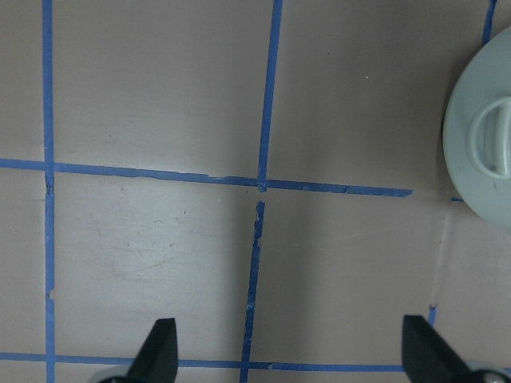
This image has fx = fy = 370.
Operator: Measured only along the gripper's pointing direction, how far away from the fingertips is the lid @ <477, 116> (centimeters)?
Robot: 17.6 cm forward.
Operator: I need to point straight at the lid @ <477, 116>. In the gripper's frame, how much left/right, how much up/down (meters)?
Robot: The gripper should go 0.178 m right and 0.105 m up.
